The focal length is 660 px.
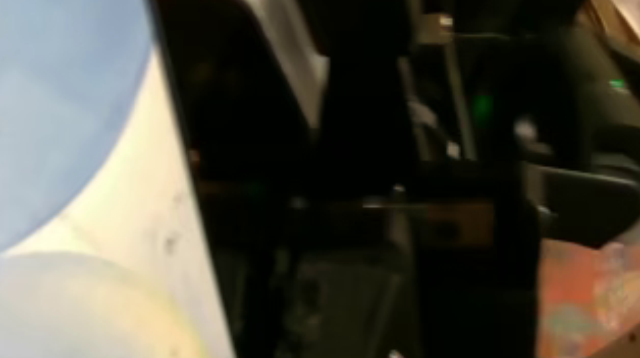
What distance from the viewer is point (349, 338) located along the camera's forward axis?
0.11 meters

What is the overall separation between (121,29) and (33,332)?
0.03m

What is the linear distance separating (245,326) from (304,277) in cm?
1.4

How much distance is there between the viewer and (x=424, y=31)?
4.55 inches

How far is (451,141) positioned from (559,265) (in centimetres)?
107.1

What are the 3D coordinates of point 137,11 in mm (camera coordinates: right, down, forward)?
(-19, -18, 73)

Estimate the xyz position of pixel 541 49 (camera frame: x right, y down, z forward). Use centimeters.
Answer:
(6.5, -3.8, 19.0)

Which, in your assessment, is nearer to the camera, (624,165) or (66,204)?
(66,204)

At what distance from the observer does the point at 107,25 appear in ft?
0.22

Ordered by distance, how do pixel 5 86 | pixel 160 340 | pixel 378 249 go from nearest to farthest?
pixel 5 86, pixel 160 340, pixel 378 249

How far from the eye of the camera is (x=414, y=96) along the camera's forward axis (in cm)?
12.9

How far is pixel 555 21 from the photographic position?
0.604 feet

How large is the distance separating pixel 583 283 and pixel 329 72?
3.762 ft

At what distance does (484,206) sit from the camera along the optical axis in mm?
133

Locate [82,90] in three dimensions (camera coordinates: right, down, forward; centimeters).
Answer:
(-2.1, -0.8, 6.0)

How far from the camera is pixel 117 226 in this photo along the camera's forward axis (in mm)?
64

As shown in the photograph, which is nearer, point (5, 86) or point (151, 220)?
point (5, 86)

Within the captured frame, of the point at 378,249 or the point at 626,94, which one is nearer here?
the point at 378,249

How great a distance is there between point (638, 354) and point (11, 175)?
439 mm

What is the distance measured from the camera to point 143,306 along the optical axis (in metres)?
0.07

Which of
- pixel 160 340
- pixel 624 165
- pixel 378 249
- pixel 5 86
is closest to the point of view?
pixel 5 86

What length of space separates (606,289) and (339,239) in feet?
3.77

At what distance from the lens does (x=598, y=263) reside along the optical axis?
3.681ft
